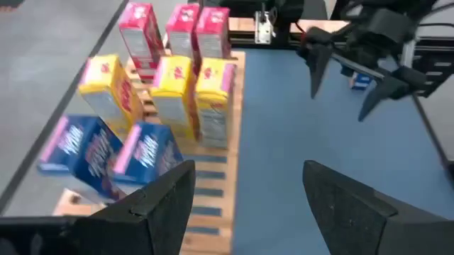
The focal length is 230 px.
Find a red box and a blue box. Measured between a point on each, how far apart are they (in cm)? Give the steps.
Red box: at (139, 30), depth ~ 36.7 cm
Blue box: at (81, 151), depth ~ 23.6 cm
Difference across the image ~ 18.1 cm
Depth difference = 36.7 - 23.6 = 13.1 cm
Straight-line distance = sqrt(difference across the image**2 + depth difference**2) = sqrt(18.1**2 + 13.1**2) = 22.3 cm
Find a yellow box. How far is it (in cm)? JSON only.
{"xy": [108, 91], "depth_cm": 28.8}
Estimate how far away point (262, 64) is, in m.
0.72
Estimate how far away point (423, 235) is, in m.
0.05
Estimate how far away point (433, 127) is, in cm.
57.7
